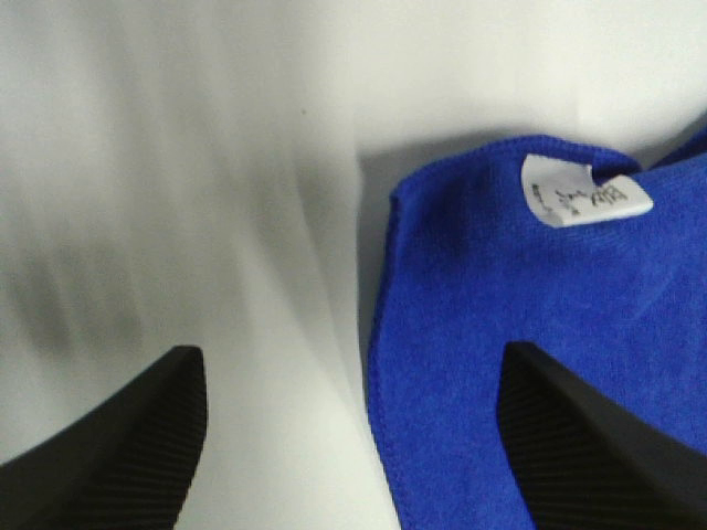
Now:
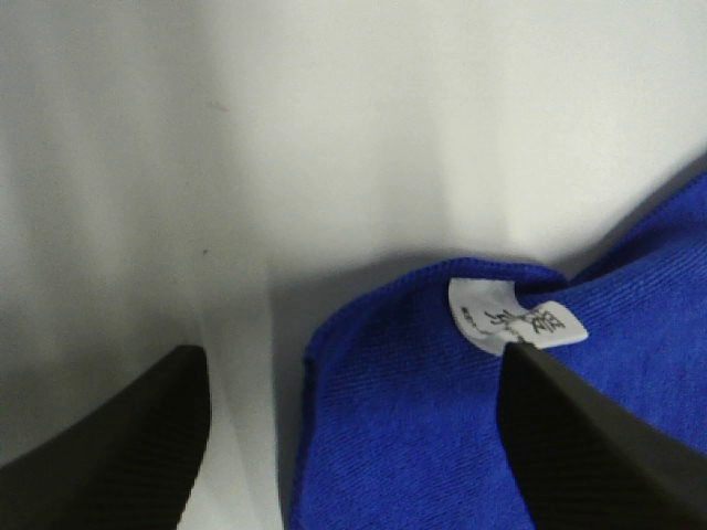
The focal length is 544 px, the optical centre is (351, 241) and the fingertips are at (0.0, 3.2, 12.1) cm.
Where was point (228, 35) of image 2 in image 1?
out of view
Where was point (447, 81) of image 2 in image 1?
out of view
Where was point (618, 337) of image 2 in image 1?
[689, 222]
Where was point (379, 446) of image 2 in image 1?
[449, 309]
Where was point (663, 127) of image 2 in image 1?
out of view
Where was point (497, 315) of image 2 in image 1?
[568, 194]
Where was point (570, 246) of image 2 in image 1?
[648, 135]
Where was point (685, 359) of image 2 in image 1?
out of view
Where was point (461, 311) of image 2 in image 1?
[531, 187]
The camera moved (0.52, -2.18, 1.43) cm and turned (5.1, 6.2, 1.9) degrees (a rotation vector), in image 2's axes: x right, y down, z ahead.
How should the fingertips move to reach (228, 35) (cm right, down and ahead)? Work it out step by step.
Same point in image 1: out of view, so can't triangulate
Estimated depth ≈ 11.5 cm
Right of the camera = (x − centre x) × depth / focal length = (228 − 351) × 11.5 / 544 = -2.6 cm
Down from the camera = (y − centre y) × depth / focal length = (35 − 241) × 11.5 / 544 = -4.4 cm
Offset = (right, down, depth) − fingertips = (-2.6, -4.4, 11.5) − (0.0, 3.2, 12.1) = (-2.6, -7.6, -0.6) cm
If I closed now, would that point be between the fingertips? no
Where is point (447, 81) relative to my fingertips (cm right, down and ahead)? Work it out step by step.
Same point in image 1: out of view, so can't triangulate
Estimated depth ≈ 14.0 cm
Right of the camera = (x − centre x) × depth / focal length = (447 − 351) × 14.0 / 544 = 2.5 cm
Down from the camera = (y − centre y) × depth / focal length = (81 − 241) × 14.0 / 544 = -4.1 cm
Offset = (right, down, depth) − fingertips = (2.5, -4.1, 14.0) − (0.0, 3.2, 12.1) = (2.5, -7.3, 1.9) cm
If I closed now, would that point be between the fingertips? no
